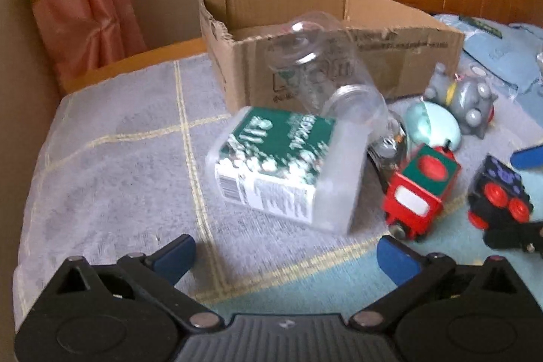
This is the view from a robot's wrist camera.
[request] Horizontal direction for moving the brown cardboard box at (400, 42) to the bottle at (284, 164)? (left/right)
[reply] left
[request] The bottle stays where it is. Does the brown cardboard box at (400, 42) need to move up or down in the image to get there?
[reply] down
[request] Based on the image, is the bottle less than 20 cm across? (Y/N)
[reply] Y
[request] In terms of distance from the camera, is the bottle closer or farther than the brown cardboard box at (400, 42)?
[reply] closer
